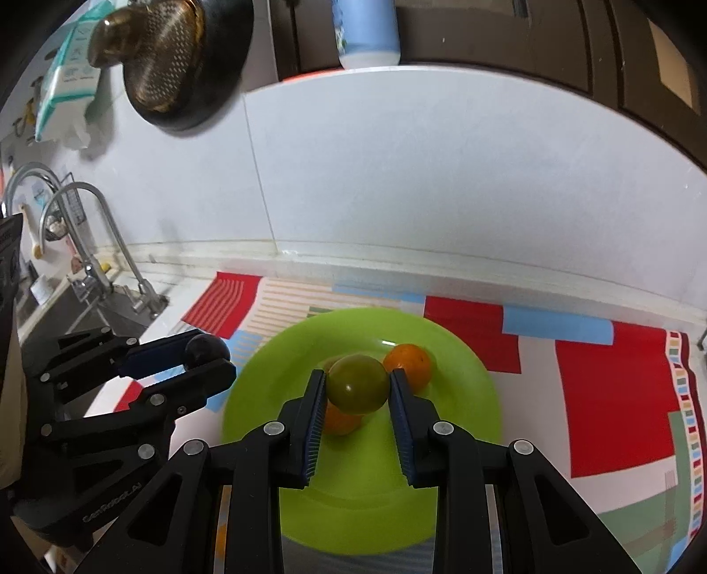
1. Looking from the camera, where would a wedge on the green fruit located at (357, 381) stop it from drifting sideways into the tap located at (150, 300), right or left?
a) right
b) left
b
2. If this photo were flipped left to right, would the green fruit located at (357, 381) appear to the left or right of the tap?
a) left
b) right
a
3. Moving the tap and the green fruit located at (357, 381) only sideways so that one eclipses the other as seen from the camera, which gets eclipsed, the green fruit located at (357, 381) or the tap?
a) the tap
b) the green fruit
a
4. To touch the tap, would the camera have to travel farther than the green fruit located at (357, 381) is from it?
a) yes
b) no
a
